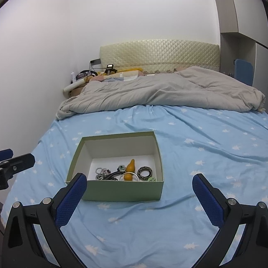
the spot at pixel (x=71, y=138) distance from lens:
59.0 cm
the open pale green box near (x=123, y=190) distance from viewpoint:
27.8 cm
the orange gourd pendant near (x=130, y=166) z-depth:
39.1 cm
Euclidean the orange gourd pendant near (x=130, y=166)–the open pale green box near (x=123, y=190):
11.9 cm
closest to lens, the spot at pixel (x=115, y=154) or the spot at pixel (x=221, y=177):
the spot at pixel (x=221, y=177)
the spot at pixel (x=95, y=237) distance from the spot at pixel (x=71, y=138):
48.4 cm
camera depth of the spot at pixel (x=151, y=192):
27.8 cm
